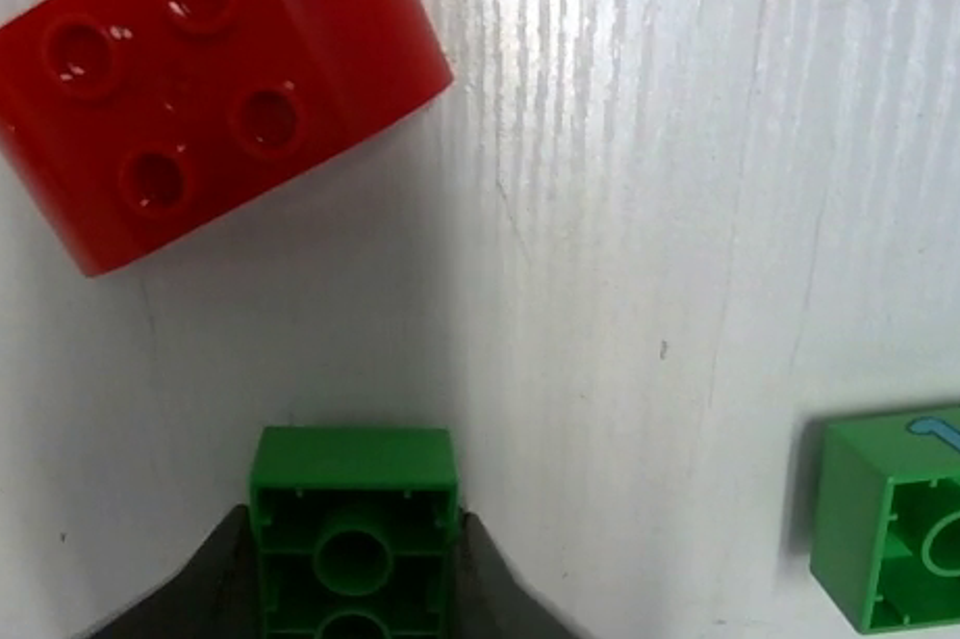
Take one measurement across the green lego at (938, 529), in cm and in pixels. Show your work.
Real size ≈ 3.6 cm
Endpoints: (927, 414), (948, 623)
Size in the image = √((948 − 927)² + (623 − 414)²) = 210 px
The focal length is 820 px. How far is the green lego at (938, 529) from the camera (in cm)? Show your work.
Distance from the camera = focal length × real size / size in the image = 820 × 3.6 / 210 = 14.1 cm
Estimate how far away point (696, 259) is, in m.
0.13
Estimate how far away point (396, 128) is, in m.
0.12
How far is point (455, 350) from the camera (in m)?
0.14
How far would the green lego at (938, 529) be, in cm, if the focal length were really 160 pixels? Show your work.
Distance from the camera = focal length × real size / size in the image = 160 × 3.6 / 210 = 2.7 cm
